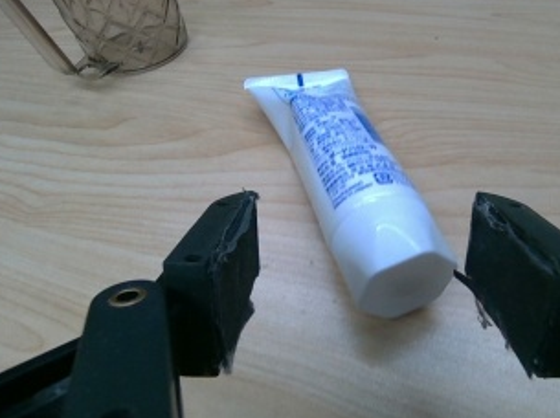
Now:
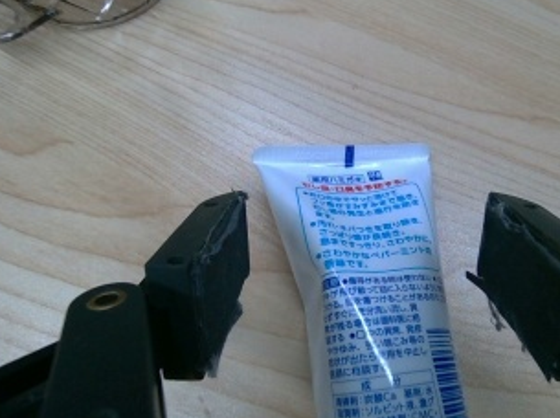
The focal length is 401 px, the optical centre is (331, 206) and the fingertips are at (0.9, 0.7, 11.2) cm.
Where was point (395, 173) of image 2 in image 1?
[329, 82]
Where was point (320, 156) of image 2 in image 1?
[284, 81]
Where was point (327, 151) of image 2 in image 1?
[287, 78]
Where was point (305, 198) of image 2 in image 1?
[285, 107]
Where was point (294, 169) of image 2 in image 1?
[270, 85]
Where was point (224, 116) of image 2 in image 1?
[226, 90]
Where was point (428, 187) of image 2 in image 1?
[352, 92]
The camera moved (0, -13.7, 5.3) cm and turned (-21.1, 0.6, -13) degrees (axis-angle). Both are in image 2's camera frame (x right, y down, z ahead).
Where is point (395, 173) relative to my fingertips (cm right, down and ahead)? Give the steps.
In image 1: (329, 82)
Lens distortion: small
With the camera's turn undone = (329, 82) rotated by (21.1, -0.6, 13) degrees = (377, -106)
Parallax in y = -106 - 173 = -279 px
Pixels from centre = -106 - 206 = -312 px
Depth = (focal length × move down - pixels from centre × move ahead) / parallax = (401 × (-13.7) - (-312) × 5.3) / (-279) = (-5493.7 - (-1653.6)) / (-279) = -3840.1 / (-279) = 13.8 cm
Right of the camera = (x - centre x) × depth / focal length = (395 - 331) × 13.8 / 401 = 2.2 cm
Down from the camera = (y - centre y) × depth / focal length = (173 - 206) × 13.8 / 401 = -1.1 cm
From the fingertips = (right, down, depth) - fingertips = (2.2, -1.1, 13.8) - (0.9, 0.7, 11.2) = (1.3, -1.8, 2.6) cm
Between the fingers? no
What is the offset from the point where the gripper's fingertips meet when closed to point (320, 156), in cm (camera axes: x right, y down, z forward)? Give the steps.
In image 1: (284, 81)
Lens distortion: small
With the camera's turn undone = (284, 81) rotated by (21.1, -0.6, 13) degrees = (324, -121)
Parallax in y = -121 - 156 = -277 px
Pixels from centre = -121 - 206 = -327 px
Depth = (focal length × move down - pixels from centre × move ahead) / parallax = (401 × (-13.7) - (-327) × 5.3) / (-277) = (-5493.7 - (-1733.1)) / (-277) = -3760.6 / (-277) = 13.6 cm
Right of the camera = (x - centre x) × depth / focal length = (320 - 331) × 13.6 / 401 = -0.4 cm
Down from the camera = (y - centre y) × depth / focal length = (156 - 206) × 13.6 / 401 = -1.7 cm
From the fingertips = (right, down, depth) - fingertips = (-0.4, -1.7, 13.6) - (0.9, 0.7, 11.2) = (-1.3, -2.4, 2.4) cm
Between the fingers? no
